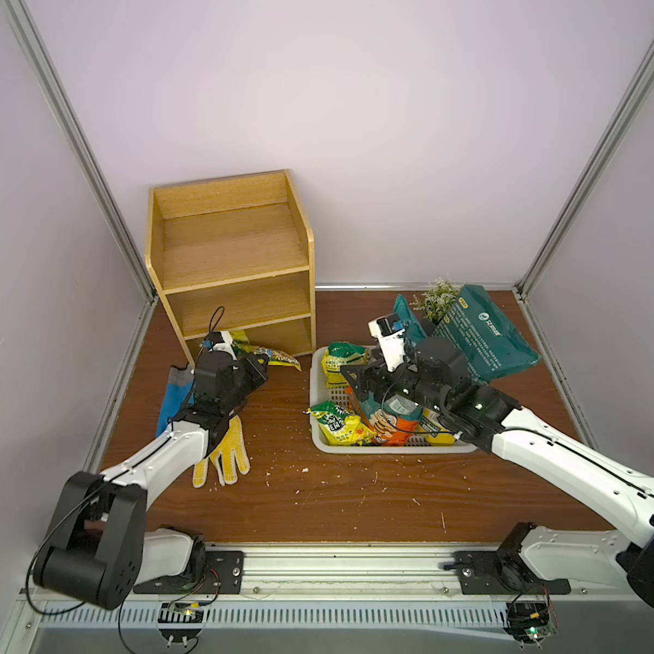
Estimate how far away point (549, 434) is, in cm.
50.1
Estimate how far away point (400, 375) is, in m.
0.653
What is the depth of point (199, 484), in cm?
85.8
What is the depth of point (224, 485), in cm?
84.7
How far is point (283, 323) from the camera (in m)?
0.947
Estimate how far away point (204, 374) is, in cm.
66.7
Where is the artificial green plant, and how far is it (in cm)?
(435, 302), 96.7 cm
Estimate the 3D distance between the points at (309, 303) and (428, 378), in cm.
40.9
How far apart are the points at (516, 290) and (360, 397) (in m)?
0.851
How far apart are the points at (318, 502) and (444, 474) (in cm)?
28.5
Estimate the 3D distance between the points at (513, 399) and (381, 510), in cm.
41.8
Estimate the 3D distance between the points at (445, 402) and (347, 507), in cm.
38.7
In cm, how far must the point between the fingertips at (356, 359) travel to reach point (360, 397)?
10.0
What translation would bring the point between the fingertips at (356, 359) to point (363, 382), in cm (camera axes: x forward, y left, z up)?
-9.8, 0.0, -2.9
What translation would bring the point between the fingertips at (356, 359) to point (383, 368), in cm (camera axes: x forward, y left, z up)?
-10.0, -3.5, -0.4
